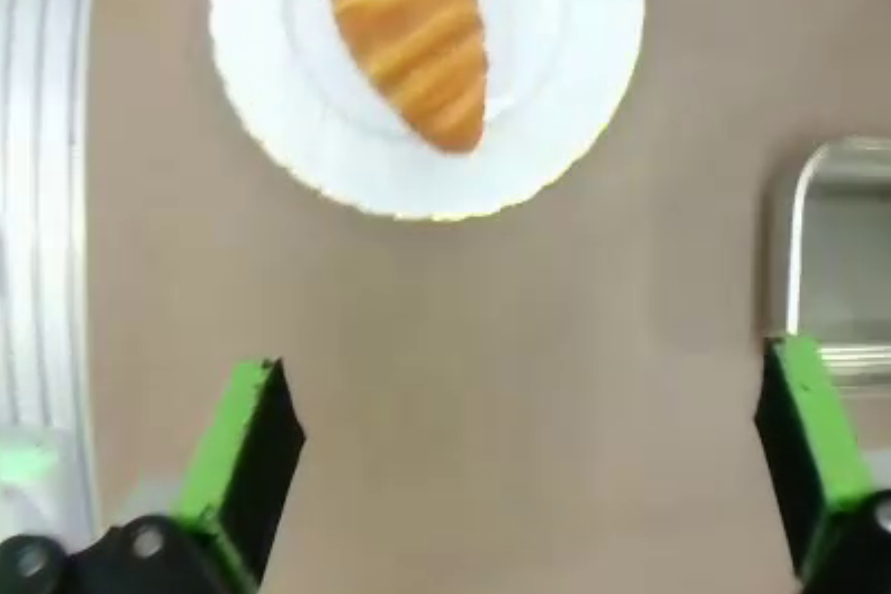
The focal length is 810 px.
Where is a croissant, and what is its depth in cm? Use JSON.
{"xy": [405, 16], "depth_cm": 36.2}
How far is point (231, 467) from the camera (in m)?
0.108
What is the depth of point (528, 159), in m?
0.401
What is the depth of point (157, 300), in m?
0.401
